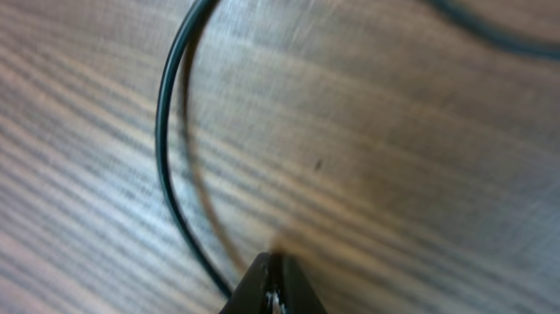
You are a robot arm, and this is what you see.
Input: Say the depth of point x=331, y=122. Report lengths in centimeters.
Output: 8.9
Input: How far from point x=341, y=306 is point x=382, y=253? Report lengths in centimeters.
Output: 2.3
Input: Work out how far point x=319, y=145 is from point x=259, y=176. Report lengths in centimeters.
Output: 2.1
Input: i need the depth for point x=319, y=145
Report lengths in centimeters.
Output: 9.0
